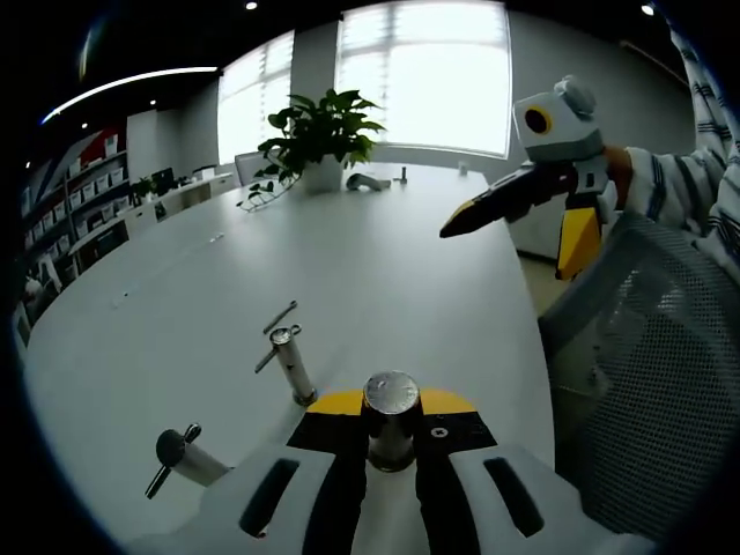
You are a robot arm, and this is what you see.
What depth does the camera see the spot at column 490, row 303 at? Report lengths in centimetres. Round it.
Looks like 25 centimetres.

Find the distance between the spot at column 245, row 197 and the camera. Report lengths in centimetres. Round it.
Roughly 79 centimetres.

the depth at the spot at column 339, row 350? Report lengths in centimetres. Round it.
Roughly 20 centimetres from the viewpoint.

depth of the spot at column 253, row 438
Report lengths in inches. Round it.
Close to 5 inches.

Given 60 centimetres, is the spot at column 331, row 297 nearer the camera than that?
yes

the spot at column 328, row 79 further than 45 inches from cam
yes

